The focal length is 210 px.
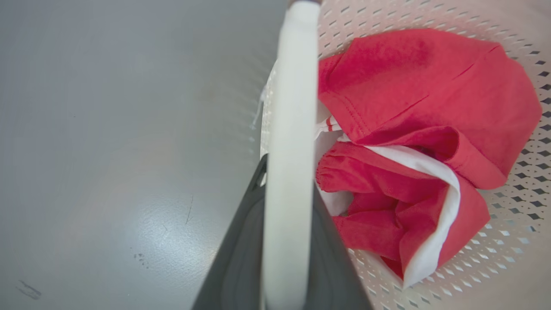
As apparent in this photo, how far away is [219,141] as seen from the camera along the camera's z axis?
0.667 feet

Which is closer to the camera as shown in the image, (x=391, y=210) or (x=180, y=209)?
(x=391, y=210)

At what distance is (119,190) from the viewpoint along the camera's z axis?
18.4 centimetres

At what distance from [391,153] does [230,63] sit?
0.154 m

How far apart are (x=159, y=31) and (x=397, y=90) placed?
191 millimetres

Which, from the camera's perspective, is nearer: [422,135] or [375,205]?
[422,135]

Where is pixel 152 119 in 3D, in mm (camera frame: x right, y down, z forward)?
(-108, -25, 183)

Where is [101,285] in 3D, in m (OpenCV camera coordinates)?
(-0.168, 0.133, 0.193)

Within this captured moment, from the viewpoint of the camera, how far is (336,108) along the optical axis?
143mm

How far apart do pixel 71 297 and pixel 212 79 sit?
0.246 meters

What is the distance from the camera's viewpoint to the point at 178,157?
195 mm

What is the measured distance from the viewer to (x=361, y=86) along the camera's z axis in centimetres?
14.5

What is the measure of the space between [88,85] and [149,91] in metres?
0.045

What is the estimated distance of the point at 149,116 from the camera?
0.182 m

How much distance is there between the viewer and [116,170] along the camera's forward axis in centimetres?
18.1

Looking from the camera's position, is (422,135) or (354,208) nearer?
(422,135)

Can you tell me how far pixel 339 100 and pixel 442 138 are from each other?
0.075 m

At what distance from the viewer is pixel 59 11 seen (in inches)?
5.90

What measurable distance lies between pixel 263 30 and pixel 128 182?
0.186 metres

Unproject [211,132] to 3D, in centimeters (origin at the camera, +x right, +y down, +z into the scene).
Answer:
(-6.0, -1.4, 20.0)

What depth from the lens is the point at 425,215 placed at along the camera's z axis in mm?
139
